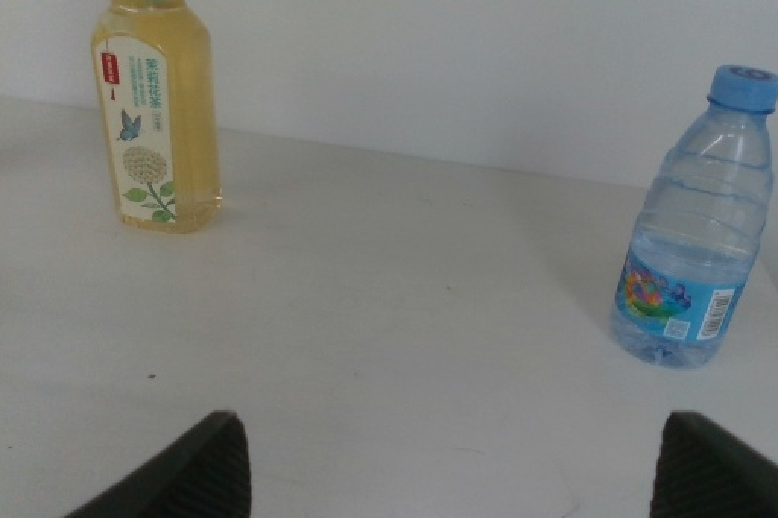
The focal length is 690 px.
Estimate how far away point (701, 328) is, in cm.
37.8
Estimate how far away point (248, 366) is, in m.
0.37
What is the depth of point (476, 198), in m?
0.58
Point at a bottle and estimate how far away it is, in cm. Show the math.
Position in the image: (699, 225)
Endpoints: (661, 364), (743, 68)
Size in the image = √((743 - 661)² + (364 - 68)²) = 307 px
Actual size ≈ 16.4 cm
Distance = focal length × actual size / size in the image = 690 × 16.4 / 307 = 36.9 cm
